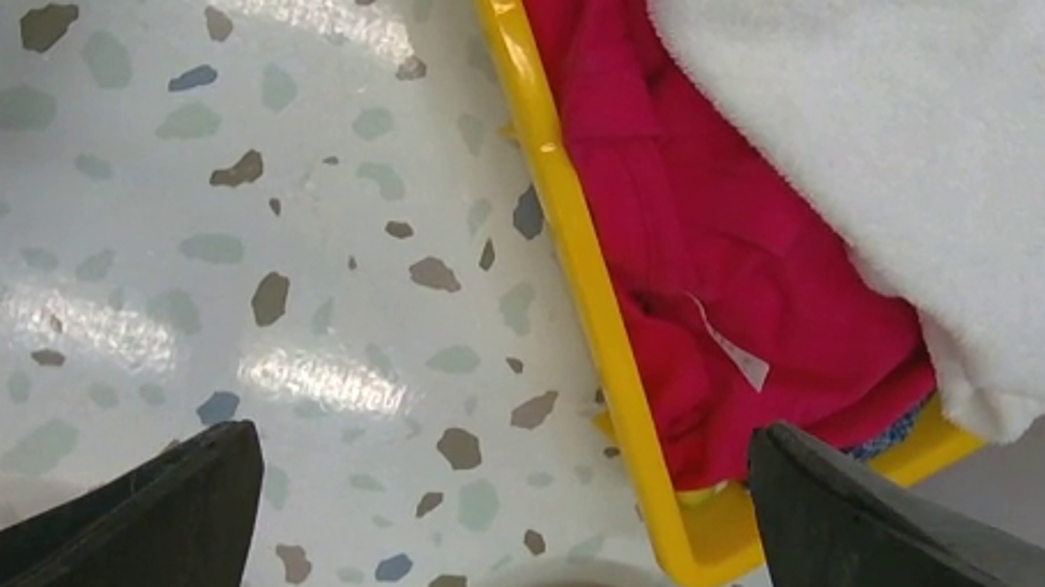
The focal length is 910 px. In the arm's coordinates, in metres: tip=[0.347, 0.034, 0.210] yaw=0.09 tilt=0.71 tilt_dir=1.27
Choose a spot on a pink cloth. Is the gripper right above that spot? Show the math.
Pink cloth: pixel (707, 238)
Going straight down, the gripper lands at: (338, 257)
Offset right in the image: about 0.117 m
Offset up in the image: about 0.010 m
Image right, in the arm's axes = (cos(yaw), sin(yaw)) = (cos(0.09), sin(0.09)) = (0.996, 0.090)
Image up, in the arm's axes = (-sin(yaw), cos(yaw)) = (-0.090, 0.996)
Move = offset right * image right + offset up * image up = 0.117 * (0.996, 0.090) + 0.010 * (-0.090, 0.996) = (0.116, 0.020) m
New position = tip + move = (0.347, 0.034) + (0.116, 0.020) = (0.463, 0.054) m
Distance to move = sqrt(0.116^2 + 0.020^2) = 0.118 m
Lined up (within 0.02 m)? 0.118 >= 0.02, so no
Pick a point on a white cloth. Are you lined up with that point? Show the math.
White cloth: pixel (928, 1)
Going straight down, the gripper lands at: (338, 257)
Offset right in the image: about 0.158 m
Offset up in the image: about 0.083 m
Image right, in the arm's axes = (cos(yaw), sin(yaw)) = (cos(0.09), sin(0.09)) = (0.996, 0.090)
Image up, in the arm's axes = (-sin(yaw), cos(yaw)) = (-0.090, 0.996)
Move = offset right * image right + offset up * image up = 0.158 * (0.996, 0.090) + 0.083 * (-0.090, 0.996) = (0.150, 0.097) m
New position = tip + move = (0.347, 0.034) + (0.150, 0.097) = (0.497, 0.131) m
Distance to move = sqrt(0.150^2 + 0.097^2) = 0.179 m
Lined up (within 0.02 m)? 0.179 >= 0.02, so no
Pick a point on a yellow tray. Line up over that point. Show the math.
Yellow tray: pixel (707, 544)
Going straight down, the gripper lands at: (338, 257)
Offset right in the image: about 0.133 m
Offset up in the image: about -0.113 m
Image right, in the arm's axes = (cos(yaw), sin(yaw)) = (cos(0.09), sin(0.09)) = (0.996, 0.090)
Image up, in the arm's axes = (-sin(yaw), cos(yaw)) = (-0.090, 0.996)
Move = offset right * image right + offset up * image up = 0.133 * (0.996, 0.090) + (-0.113) * (-0.090, 0.996) = (0.143, -0.101) m
New position = tip + move = (0.347, 0.034) + (0.143, -0.101) = (0.490, -0.067) m
Distance to move = sqrt(0.143^2 + (-0.101)^2) = 0.175 m
Lined up before moving (within 0.02 m)? 0.175 >= 0.02, so no
